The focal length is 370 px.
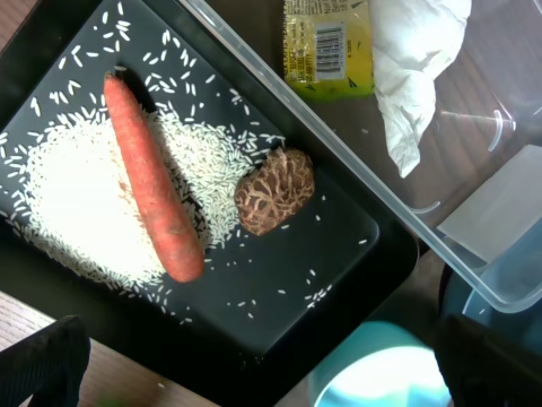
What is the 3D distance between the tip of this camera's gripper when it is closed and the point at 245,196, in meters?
0.150

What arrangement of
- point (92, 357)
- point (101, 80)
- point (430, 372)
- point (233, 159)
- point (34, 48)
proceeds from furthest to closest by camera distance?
point (430, 372) > point (92, 357) > point (233, 159) > point (101, 80) > point (34, 48)

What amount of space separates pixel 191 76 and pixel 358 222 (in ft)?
0.528

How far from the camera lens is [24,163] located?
22.3cm

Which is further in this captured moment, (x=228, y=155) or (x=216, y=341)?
(x=216, y=341)

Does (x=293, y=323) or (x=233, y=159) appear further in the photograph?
(x=293, y=323)

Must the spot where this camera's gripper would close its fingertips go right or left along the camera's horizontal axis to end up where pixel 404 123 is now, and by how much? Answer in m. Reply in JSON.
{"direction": "right", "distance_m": 0.092}

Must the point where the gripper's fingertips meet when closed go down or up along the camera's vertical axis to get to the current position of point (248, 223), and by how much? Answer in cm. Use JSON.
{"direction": "up", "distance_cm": 2.1}

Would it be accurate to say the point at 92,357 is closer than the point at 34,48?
No

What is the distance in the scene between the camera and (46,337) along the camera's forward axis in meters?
0.078

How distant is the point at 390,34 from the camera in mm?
222

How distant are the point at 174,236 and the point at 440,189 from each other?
207 millimetres

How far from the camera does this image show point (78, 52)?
0.210m

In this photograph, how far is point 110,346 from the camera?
233mm

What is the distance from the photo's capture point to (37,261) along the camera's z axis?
242mm

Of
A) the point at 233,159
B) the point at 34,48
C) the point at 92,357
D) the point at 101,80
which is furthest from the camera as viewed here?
the point at 92,357

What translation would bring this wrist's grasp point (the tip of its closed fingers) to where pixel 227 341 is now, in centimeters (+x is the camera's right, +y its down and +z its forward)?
(-3.3, 8.0, 20.4)

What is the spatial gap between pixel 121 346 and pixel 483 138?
11.99 inches

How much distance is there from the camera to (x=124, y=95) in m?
0.209

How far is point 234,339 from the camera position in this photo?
30.0cm

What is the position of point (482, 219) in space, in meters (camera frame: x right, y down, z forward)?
(0.154, 0.012, 0.269)

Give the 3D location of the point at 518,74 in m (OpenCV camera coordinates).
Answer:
(0.183, -0.096, 0.274)

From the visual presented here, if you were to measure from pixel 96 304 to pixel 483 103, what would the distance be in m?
0.318

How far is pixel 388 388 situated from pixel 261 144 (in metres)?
0.262

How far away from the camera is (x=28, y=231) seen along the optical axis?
0.238 meters

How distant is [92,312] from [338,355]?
18.1 cm

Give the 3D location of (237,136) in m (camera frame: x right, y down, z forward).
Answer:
(-0.022, -0.045, 0.244)
